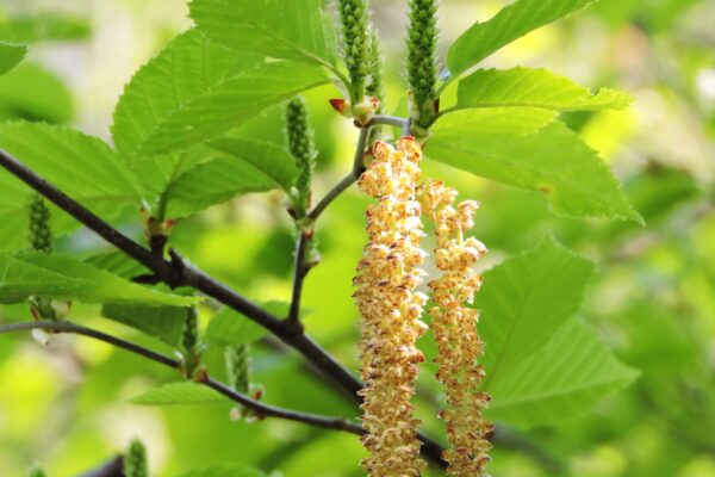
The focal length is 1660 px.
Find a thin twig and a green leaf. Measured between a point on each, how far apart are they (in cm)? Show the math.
Thin twig: pixel (298, 277), depth ≈ 35.2 cm
Green leaf: pixel (540, 167), depth ≈ 34.3 cm
Difference in the image plane ≈ 5.5 cm
Depth difference = 35.2 - 34.3 = 0.9 cm
Distance = √(difference in the image plane² + depth difference²) = √(5.5² + 0.9²) = 5.6 cm
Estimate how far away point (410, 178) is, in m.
0.292
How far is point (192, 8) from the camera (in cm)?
31.2
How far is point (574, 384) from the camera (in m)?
0.445
